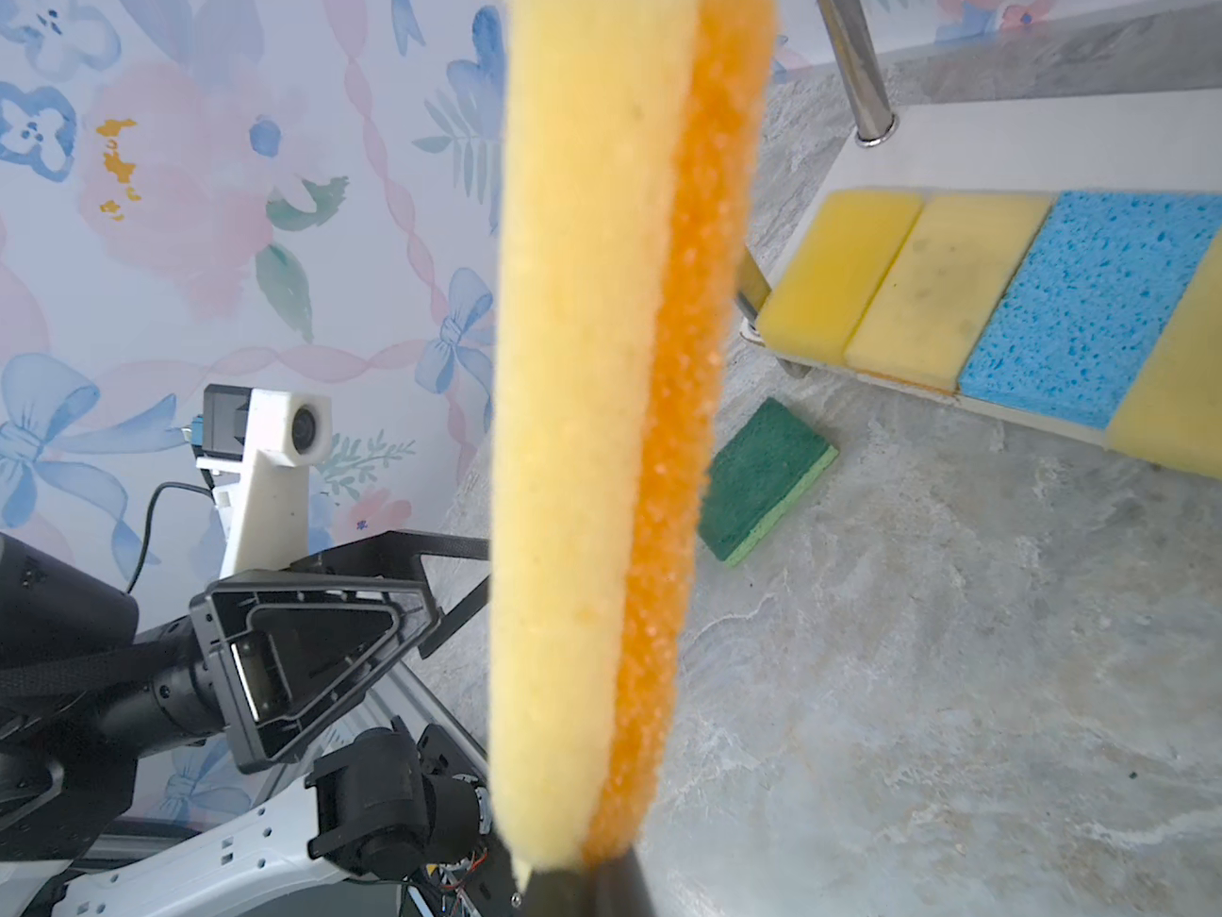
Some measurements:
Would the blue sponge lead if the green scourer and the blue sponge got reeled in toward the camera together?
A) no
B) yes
B)
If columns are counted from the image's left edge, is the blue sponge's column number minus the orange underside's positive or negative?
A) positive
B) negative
A)
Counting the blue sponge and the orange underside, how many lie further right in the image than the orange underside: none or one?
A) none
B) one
B)
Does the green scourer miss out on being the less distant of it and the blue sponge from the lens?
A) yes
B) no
A)
